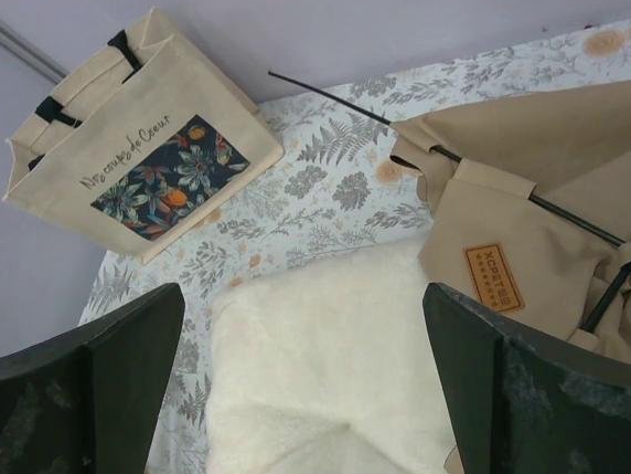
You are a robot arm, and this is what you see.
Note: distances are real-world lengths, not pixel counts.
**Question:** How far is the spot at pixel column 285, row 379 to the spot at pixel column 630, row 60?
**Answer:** 0.527 metres.

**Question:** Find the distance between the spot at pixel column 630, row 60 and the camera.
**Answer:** 0.501 metres.

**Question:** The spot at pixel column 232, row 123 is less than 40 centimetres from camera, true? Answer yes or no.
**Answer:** No.

